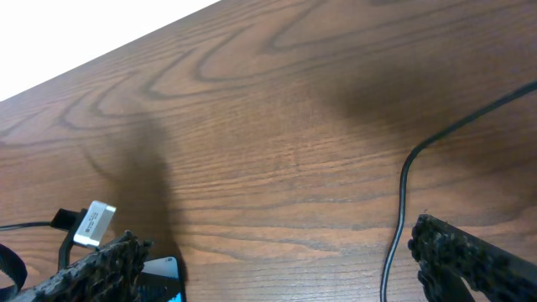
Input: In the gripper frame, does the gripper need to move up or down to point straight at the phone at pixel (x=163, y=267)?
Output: You'd move down.
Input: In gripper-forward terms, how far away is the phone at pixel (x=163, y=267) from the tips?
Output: 6 inches ahead.
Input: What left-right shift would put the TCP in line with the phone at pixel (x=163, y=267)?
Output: From here, 5 inches left.
